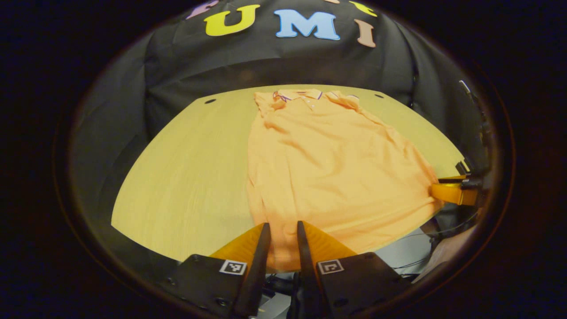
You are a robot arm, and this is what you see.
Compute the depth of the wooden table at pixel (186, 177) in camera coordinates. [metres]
0.219 metres.

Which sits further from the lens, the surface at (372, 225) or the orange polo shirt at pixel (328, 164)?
The orange polo shirt at pixel (328, 164).

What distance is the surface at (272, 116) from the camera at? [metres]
0.344 metres.

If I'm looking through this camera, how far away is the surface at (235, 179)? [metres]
0.213 metres.

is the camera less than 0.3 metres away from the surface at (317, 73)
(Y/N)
N.

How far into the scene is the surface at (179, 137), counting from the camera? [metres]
0.329 metres.

